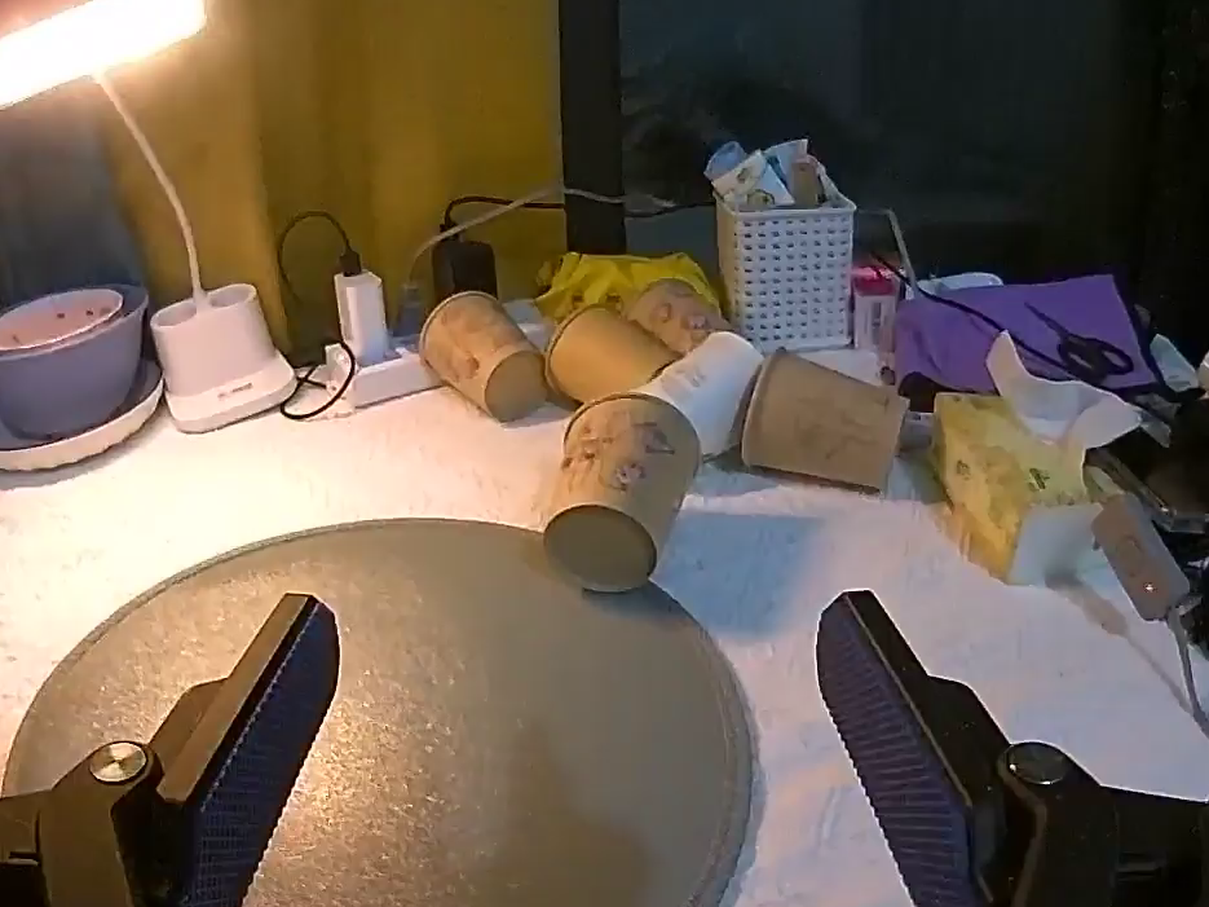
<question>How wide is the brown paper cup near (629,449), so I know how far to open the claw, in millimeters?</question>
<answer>56 mm</answer>
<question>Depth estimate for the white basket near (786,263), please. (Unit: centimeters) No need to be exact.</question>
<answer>58 cm</answer>
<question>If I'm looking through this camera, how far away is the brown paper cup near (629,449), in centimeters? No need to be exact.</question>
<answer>37 cm</answer>
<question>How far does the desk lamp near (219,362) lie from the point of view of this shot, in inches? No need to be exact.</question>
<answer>22 in</answer>
